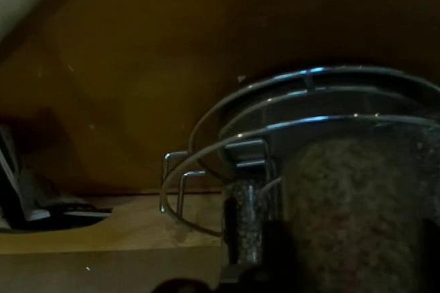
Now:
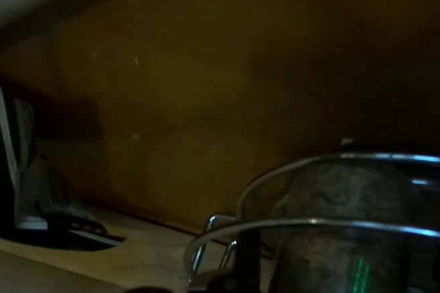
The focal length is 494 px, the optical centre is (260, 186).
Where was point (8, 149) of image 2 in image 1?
[2, 162]
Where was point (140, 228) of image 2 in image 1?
[123, 201]
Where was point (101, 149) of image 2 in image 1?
[70, 146]
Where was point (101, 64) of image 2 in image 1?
[47, 80]
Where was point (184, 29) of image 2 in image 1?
[96, 36]
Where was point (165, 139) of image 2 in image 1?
[114, 121]
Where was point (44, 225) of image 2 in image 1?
[47, 213]
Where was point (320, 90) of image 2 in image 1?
[205, 48]
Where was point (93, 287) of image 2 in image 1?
[103, 258]
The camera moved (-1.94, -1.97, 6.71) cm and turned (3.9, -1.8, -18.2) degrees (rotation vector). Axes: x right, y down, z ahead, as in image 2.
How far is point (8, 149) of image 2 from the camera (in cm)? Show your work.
In image 1: (2, 162)
Lens distortion: small
With the camera's turn undone = (2, 162) rotated by (-3.9, 1.8, 18.2) degrees = (37, 120)
Disparity in x = 37 - 8 = 29 px
Pixels from centre = 37 - 260 = -223 px
Depth = (focal length * move right - pixels from centre * move ahead) / disparity = (494 * (-1.94) - (-223) * 6.71) / 29 = (-958.36 - (-1496.33)) / 29 = 537.97 / 29 = 18.6 cm
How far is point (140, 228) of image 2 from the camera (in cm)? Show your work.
In image 1: (123, 201)
Lens distortion: small
With the camera's turn undone = (123, 201) rotated by (-3.9, 1.8, 18.2) degrees = (136, 193)
Disparity in y = 193 - 228 = -35 px
Pixels from centre = 193 - 186 = 7 px
Depth = (focal length * move down - pixels from centre * move ahead) / disparity = (494 * (-1.97) - 7 * 6.71) / (-35) = (-973.18 - 46.97) / (-35) = -1020.15 / (-35) = 29.1 cm
